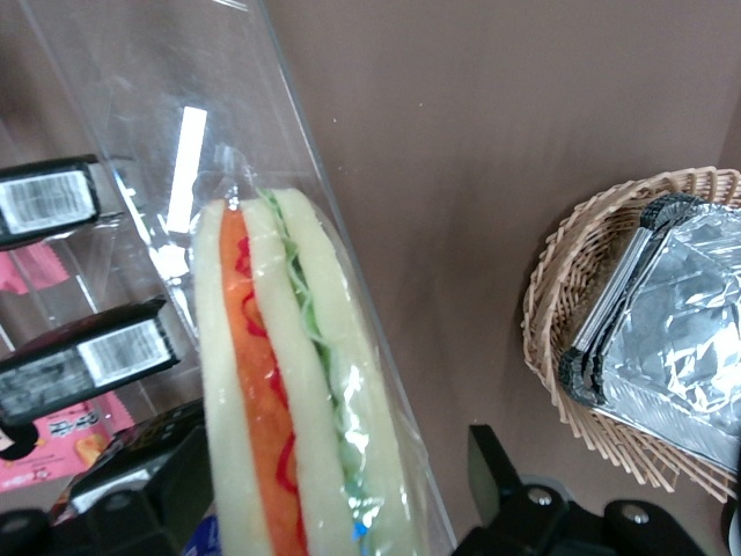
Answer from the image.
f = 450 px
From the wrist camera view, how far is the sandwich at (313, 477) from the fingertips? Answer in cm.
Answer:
3.7 centimeters.
